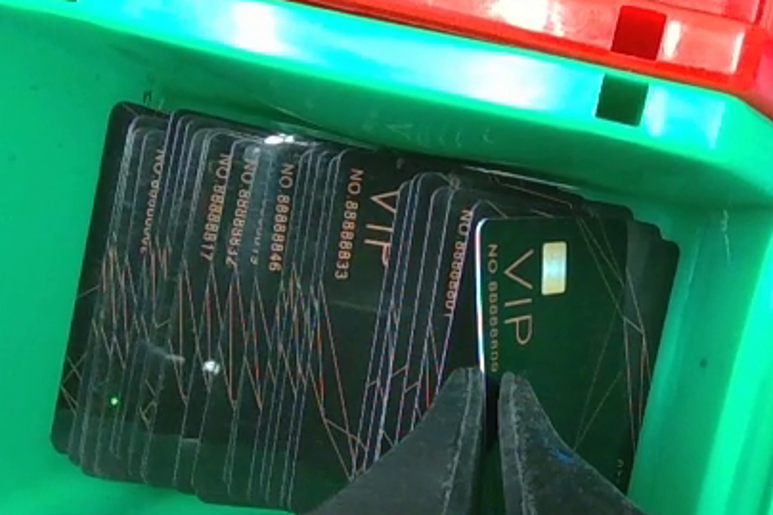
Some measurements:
How far back from the lens is the green bin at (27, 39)?
(A) 7.3 centimeters
(B) 14.1 centimeters
Answer:
(B) 14.1 centimeters
Which way is the green bin from the fingertips, left or right, and how far?
(A) 8.8 centimeters right
(B) 8.8 centimeters left
Answer:
(B) 8.8 centimeters left
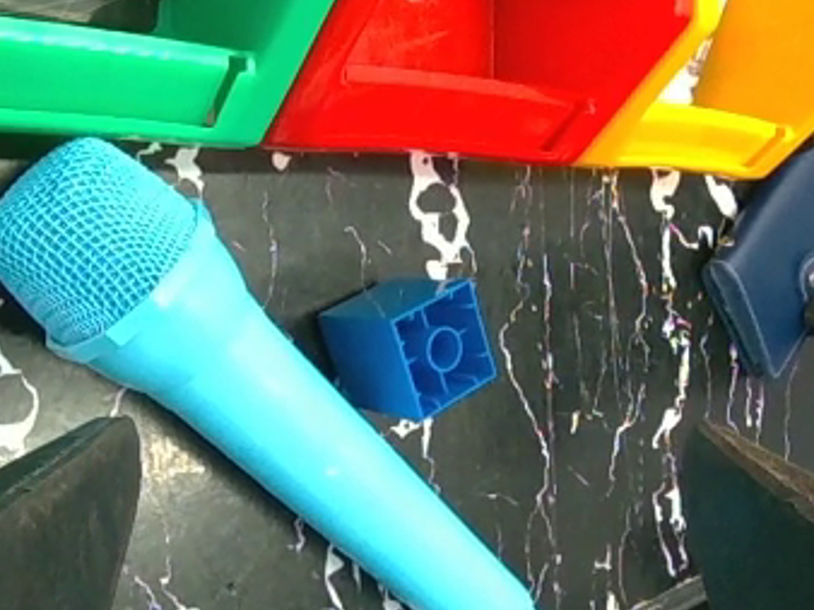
How far back from the lens is the yellow bin at (800, 32)?
(A) 7.9 centimeters
(B) 17.1 centimeters
(C) 37.1 centimeters
(D) 3.6 centimeters
Answer:
(C) 37.1 centimeters
Which way is the yellow bin at (800, 32) from the fingertips, left or right, and how far?
(A) 15.1 centimeters right
(B) 15.1 centimeters left
Answer:
(A) 15.1 centimeters right
